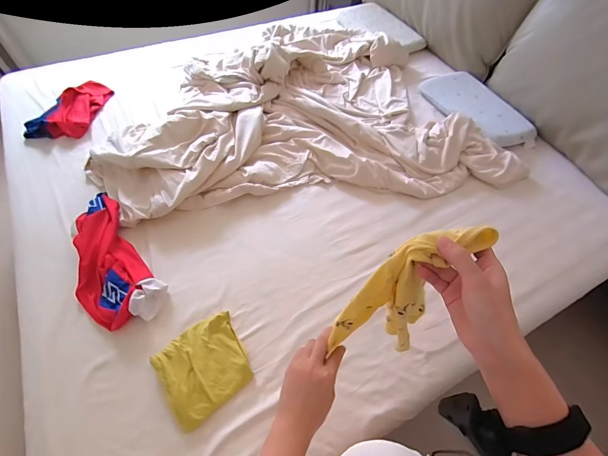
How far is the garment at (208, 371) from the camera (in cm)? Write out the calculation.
Edges: (163, 392), (246, 351)
Actual size ≈ 22.1 cm
Apparent size = √((246 − 163)² + (392 − 351)²) = 93 px
Focal length ≈ 310 px
Distance from the camera = focal length × actual size / apparent size = 310 × 22.1 / 93 = 73.7 cm
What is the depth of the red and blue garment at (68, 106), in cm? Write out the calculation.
Edges: (28, 139), (97, 82)
Actual size ≈ 34.5 cm
Apparent size = √((97 − 28)² + (139 − 82)²) = 89 px
Distance from the camera = focal length × actual size / apparent size = 310 × 34.5 / 89 = 120.2 cm
